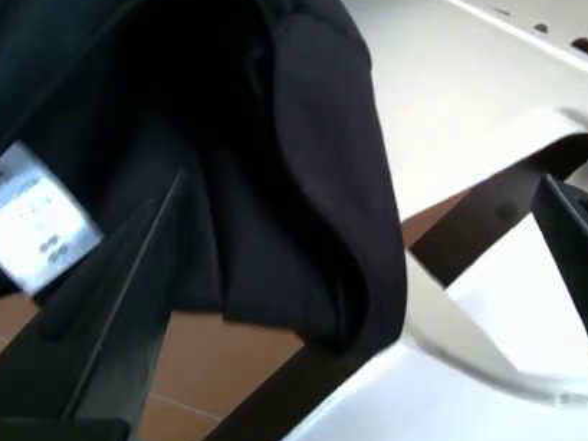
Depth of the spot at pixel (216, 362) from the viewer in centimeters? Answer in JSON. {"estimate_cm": 56.3}
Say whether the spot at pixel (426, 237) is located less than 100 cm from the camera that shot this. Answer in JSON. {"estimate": true}
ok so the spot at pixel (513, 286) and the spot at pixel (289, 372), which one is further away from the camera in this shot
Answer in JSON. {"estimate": "spot at pixel (289, 372)"}
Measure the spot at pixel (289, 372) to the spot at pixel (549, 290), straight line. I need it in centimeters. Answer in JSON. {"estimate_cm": 34.5}
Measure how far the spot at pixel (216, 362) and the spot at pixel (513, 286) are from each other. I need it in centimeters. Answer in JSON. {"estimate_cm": 36.8}
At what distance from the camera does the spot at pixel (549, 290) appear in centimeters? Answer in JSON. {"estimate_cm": 51.7}
